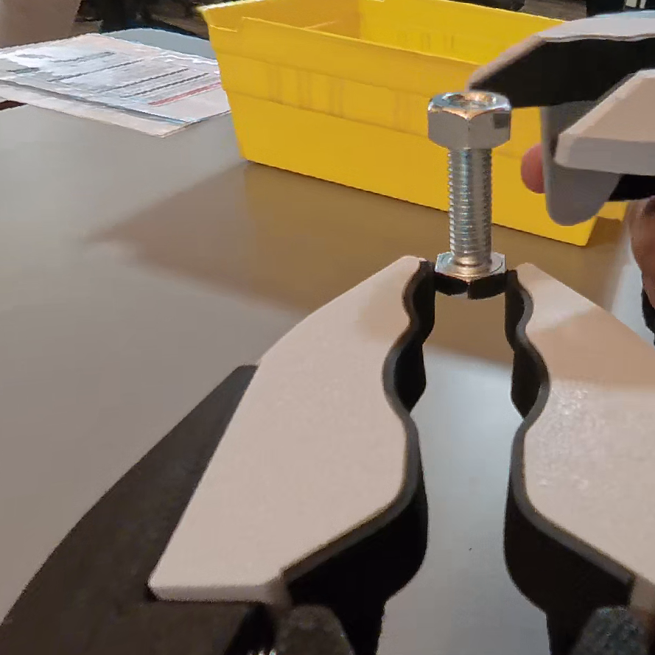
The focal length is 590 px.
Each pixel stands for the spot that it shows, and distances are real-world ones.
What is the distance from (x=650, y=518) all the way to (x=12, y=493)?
8.77 inches

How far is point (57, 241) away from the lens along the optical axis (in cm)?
37.8

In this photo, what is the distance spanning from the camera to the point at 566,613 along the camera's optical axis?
0.070m

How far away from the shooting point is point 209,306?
1.052 ft

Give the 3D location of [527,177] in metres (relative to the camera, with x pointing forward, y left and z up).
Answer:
(0.204, -0.073, 0.055)

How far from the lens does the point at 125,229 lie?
0.390m

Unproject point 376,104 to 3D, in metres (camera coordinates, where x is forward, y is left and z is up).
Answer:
(0.374, -0.033, 0.141)

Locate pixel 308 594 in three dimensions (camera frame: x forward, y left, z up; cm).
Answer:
(6.8, 0.1, -2.9)

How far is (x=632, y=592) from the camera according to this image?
0.192 ft

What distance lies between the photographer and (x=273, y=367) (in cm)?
9.9

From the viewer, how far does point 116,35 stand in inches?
31.30

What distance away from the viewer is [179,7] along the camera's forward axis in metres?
4.631

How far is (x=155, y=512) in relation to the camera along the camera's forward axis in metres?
0.079
